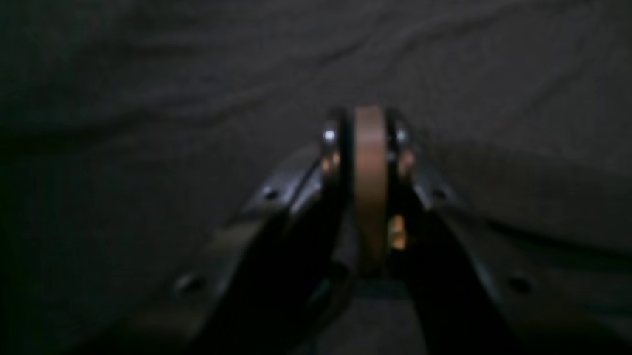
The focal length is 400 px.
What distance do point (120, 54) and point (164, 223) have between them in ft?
0.357

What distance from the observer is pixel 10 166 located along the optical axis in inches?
9.12

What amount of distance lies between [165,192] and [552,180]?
23.2 cm

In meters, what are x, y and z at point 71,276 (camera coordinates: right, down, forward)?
(-0.119, 0.048, 0.215)

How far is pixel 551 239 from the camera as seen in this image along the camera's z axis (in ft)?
0.755

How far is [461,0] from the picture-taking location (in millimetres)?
284

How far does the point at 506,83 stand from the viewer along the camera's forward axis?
0.262 m

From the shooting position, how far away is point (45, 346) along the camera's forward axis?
0.675 ft

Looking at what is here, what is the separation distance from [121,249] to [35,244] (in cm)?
4.2

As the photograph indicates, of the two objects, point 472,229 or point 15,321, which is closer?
point 472,229

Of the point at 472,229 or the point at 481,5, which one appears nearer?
the point at 472,229

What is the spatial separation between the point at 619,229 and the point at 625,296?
0.132 ft

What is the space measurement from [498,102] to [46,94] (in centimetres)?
27.6

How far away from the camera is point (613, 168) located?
9.64 inches

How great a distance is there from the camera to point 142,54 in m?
0.253

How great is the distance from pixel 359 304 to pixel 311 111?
0.116m

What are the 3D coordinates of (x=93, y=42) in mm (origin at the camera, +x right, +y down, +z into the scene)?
(-134, -83, 254)

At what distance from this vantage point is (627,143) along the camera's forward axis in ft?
0.824

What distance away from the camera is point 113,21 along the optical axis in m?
0.259

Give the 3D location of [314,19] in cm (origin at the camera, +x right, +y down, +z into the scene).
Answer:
(0.0, -10.8, 27.1)
